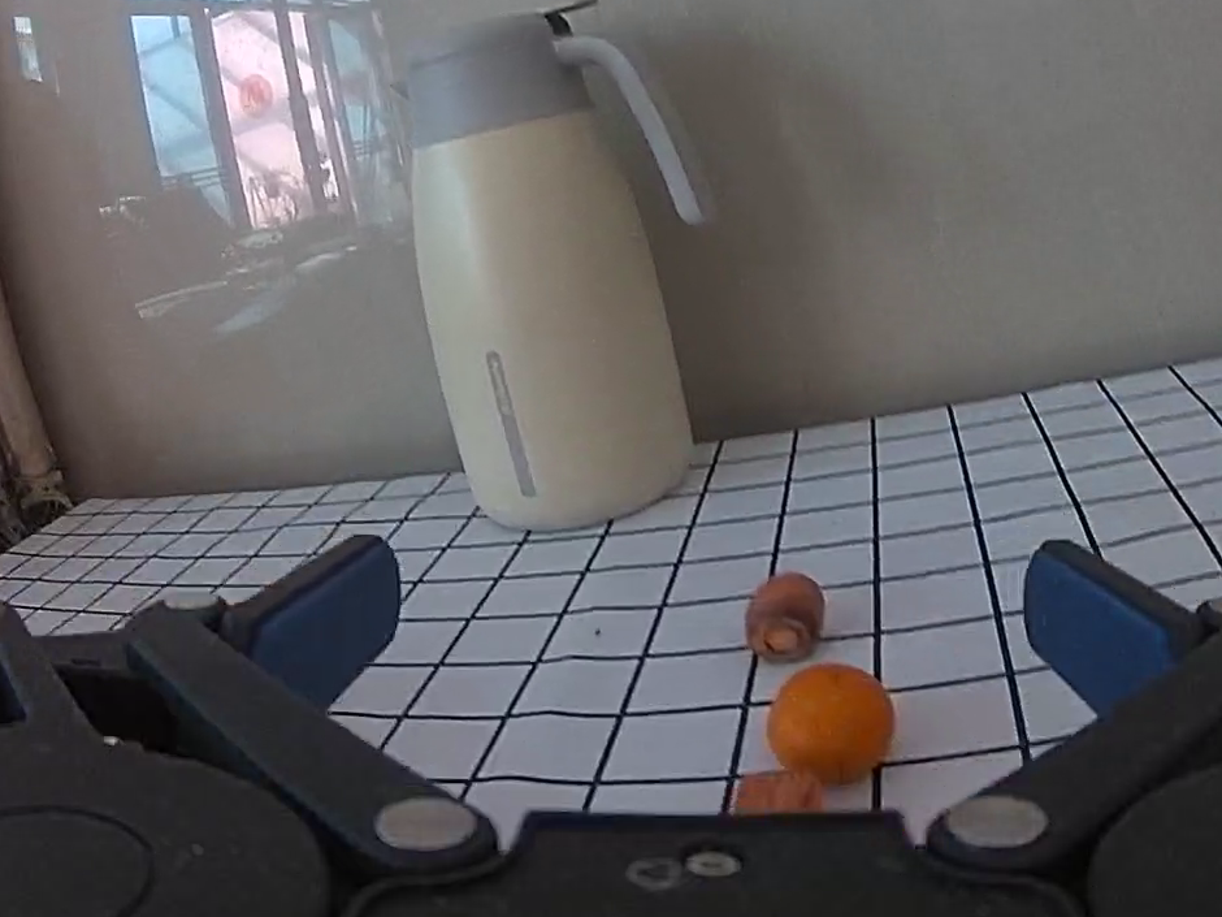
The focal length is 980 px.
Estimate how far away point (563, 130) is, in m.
0.490
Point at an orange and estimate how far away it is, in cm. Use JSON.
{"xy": [828, 722], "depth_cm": 27.0}
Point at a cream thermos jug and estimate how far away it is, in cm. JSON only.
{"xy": [540, 288], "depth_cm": 48.9}
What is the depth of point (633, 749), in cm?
31.8
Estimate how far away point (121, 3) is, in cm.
64.1
